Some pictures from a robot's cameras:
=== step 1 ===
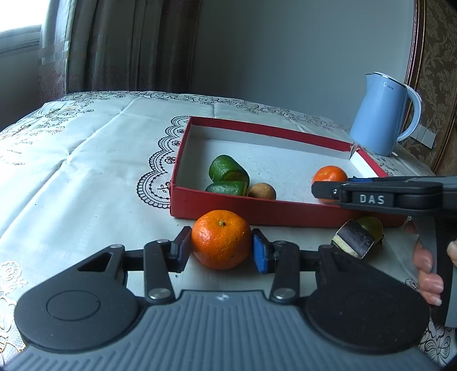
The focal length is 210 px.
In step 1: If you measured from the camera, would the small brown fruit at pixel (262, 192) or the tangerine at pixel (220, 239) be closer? The tangerine.
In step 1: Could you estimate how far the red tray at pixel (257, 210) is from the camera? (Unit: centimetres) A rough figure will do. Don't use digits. Eighteen centimetres.
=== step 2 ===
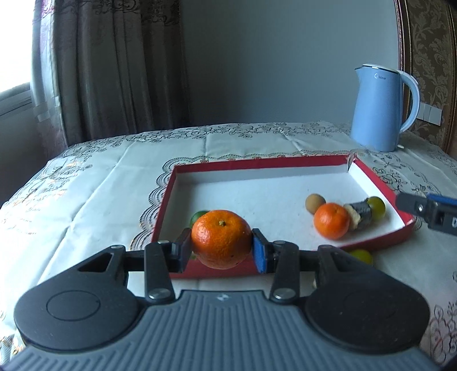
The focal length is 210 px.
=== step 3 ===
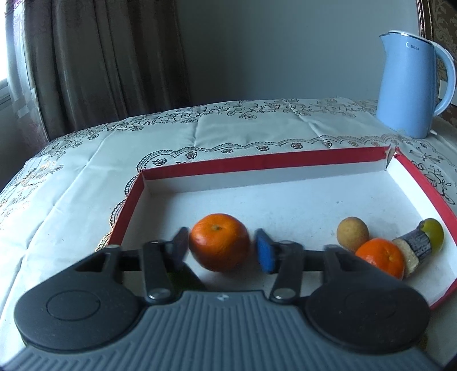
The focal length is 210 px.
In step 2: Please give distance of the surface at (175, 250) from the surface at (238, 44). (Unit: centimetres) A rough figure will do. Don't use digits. One hundred twenty-five centimetres.
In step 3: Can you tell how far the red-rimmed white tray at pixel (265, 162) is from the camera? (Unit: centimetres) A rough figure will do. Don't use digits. Twenty-two centimetres.
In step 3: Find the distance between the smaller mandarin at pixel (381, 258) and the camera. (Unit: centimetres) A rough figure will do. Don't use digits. Eleven centimetres.
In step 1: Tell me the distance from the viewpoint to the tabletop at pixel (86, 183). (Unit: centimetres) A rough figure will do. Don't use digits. Twenty centimetres.
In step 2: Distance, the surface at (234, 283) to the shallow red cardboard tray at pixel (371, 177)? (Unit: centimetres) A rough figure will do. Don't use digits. Twenty-seven centimetres.
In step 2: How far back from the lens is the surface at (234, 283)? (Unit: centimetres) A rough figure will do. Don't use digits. Nineteen centimetres.
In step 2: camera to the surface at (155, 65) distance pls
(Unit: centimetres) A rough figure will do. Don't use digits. One hundred three centimetres.
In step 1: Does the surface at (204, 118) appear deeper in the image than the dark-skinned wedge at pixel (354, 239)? Yes.
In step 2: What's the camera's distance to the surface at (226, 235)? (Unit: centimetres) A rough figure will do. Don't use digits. Thirteen centimetres.
